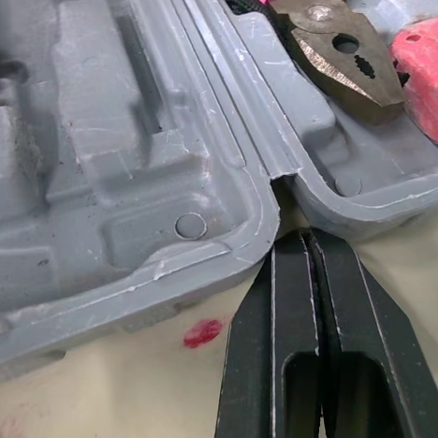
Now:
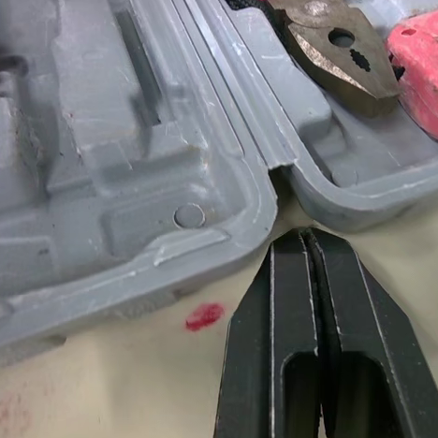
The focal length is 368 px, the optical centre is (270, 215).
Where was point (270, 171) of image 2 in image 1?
[272, 181]
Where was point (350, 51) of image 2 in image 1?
[355, 57]
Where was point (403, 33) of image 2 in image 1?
[408, 39]
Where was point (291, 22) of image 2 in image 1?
[295, 28]
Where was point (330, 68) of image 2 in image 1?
[334, 75]
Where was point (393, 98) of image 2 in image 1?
[398, 105]
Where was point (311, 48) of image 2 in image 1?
[314, 53]
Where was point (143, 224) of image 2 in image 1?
[144, 234]
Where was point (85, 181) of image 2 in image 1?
[85, 190]
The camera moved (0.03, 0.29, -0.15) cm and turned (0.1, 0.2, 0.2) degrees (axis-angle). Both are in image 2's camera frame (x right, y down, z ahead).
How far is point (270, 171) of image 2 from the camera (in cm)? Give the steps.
Match in image 1: (272, 181)
Lens distortion: small
Corrected for the turn = (272, 181) rotated by (-0.1, -0.2, -0.2) degrees = (271, 182)
Disparity in y = 182 - 171 = 11 px
Pixels from centre = 182 - 215 = -33 px
Depth = (focal length * move down - pixels from centre * move ahead) / disparity = (368 * 0.29 - (-33) * (-0.15)) / 11 = (106.72 - 4.95) / 11 = 101.77 / 11 = 9.3 cm
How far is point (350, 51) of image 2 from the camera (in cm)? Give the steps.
Match in image 1: (355, 57)
Lens distortion: small
Corrected for the turn = (355, 57) rotated by (-0.1, -0.2, -0.2) degrees = (353, 58)
Disparity in y = 58 - 51 = 7 px, too small to triangulate
Depth by eye ~ 11.3 cm
